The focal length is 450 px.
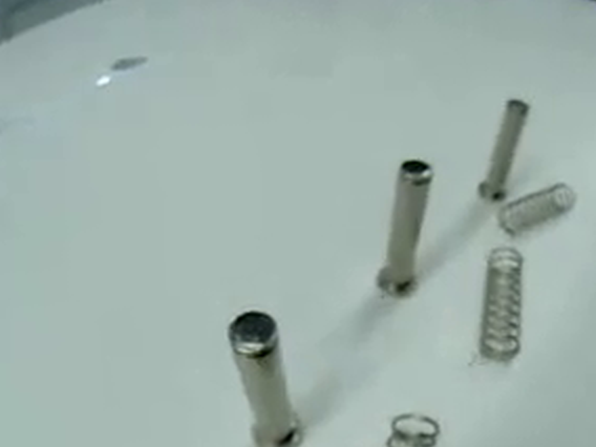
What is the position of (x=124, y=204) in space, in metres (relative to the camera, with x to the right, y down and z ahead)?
(-0.098, -0.014, 0.239)

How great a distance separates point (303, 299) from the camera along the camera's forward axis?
0.597 feet

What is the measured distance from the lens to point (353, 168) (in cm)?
25.5

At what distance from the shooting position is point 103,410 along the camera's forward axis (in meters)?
0.146

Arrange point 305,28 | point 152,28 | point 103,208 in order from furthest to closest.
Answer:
point 152,28 > point 305,28 > point 103,208

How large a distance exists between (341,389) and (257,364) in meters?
0.061

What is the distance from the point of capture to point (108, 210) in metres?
0.237

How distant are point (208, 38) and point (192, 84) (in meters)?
0.144

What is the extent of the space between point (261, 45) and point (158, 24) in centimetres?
22.6

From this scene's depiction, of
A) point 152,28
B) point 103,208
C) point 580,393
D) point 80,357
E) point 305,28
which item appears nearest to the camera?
point 580,393

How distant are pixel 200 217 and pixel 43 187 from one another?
5.07 inches

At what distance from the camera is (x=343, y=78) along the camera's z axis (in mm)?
362

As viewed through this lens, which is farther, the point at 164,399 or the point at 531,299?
the point at 531,299

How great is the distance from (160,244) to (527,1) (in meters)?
1.010

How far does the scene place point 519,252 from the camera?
198 mm

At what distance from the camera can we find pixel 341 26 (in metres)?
0.500

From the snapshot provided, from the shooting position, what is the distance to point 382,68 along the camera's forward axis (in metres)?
0.385

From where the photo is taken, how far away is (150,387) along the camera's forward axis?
153mm

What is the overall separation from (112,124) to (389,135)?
207mm

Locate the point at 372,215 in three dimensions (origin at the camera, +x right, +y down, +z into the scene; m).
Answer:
(0.037, -0.004, 0.221)

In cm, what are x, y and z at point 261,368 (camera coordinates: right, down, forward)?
(-0.9, 3.3, 9.9)

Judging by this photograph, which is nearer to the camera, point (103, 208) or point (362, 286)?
point (362, 286)

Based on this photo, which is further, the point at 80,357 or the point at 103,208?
the point at 103,208
